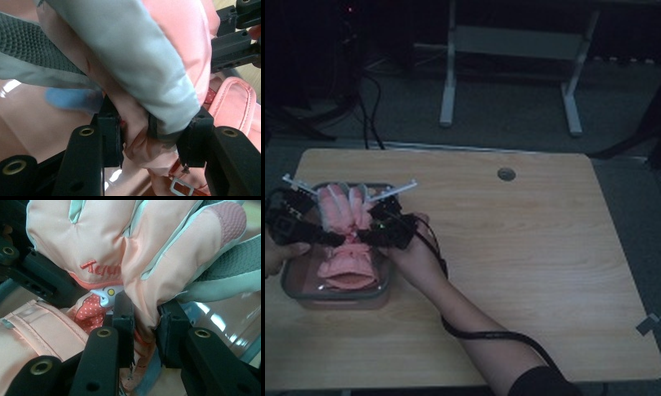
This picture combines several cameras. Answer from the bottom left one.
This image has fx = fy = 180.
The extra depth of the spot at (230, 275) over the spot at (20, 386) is 3.7 centimeters.
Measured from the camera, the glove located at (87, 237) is 10.0 centimeters away.
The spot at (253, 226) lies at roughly 17.4 centimeters from the camera.
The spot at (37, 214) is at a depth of 10.3 centimeters.
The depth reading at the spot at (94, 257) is 10.3 centimeters.
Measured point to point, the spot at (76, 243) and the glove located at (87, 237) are 0.8 centimeters apart.
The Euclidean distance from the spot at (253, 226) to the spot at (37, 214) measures 19.0 centimeters.
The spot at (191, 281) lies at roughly 8.7 centimeters from the camera.
